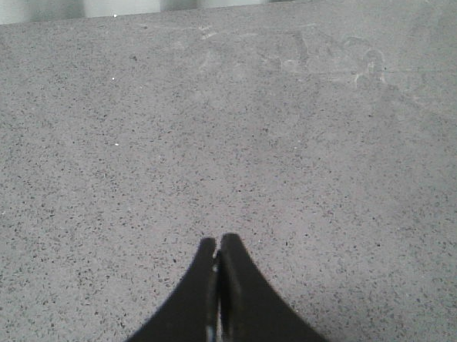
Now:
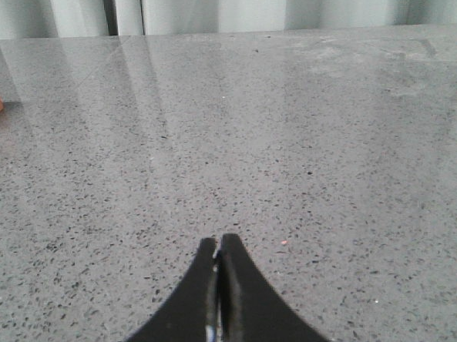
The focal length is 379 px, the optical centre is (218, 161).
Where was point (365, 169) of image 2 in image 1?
hidden
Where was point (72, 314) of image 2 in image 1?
out of view
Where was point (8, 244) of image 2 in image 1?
out of view
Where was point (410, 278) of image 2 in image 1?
out of view
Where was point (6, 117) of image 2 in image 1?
out of view
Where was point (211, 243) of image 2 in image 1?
on the gripper
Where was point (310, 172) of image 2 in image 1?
hidden
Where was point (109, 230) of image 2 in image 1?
out of view
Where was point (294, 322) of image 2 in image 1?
on the gripper
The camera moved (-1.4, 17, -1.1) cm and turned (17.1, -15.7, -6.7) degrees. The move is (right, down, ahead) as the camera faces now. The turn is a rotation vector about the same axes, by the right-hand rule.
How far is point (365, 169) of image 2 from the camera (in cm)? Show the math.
Match in image 1: hidden, so can't triangulate
Depth by eye ≈ 26.9 cm
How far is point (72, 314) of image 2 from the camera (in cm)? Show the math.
Match in image 1: out of view, so can't triangulate
Depth by eye ≈ 17.9 cm
